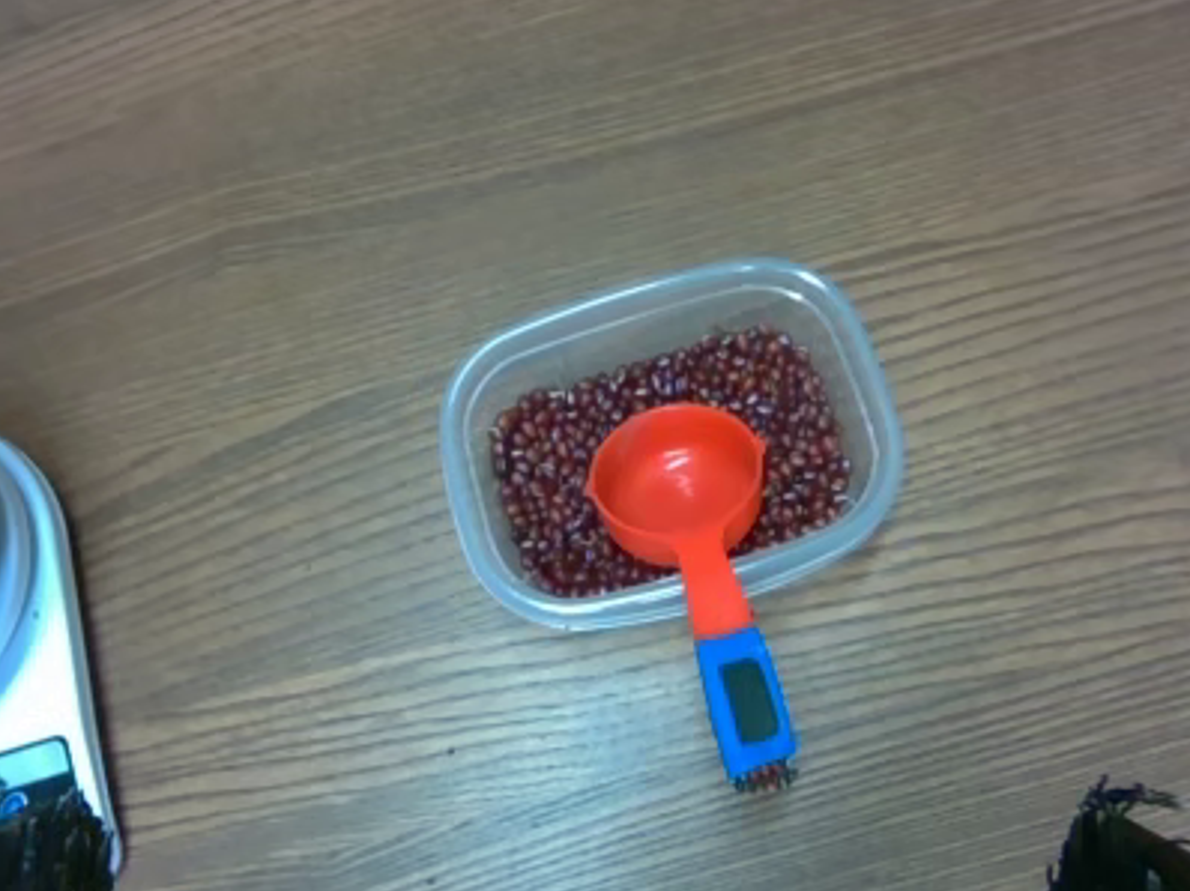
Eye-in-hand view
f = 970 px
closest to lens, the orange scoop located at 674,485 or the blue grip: blue grip
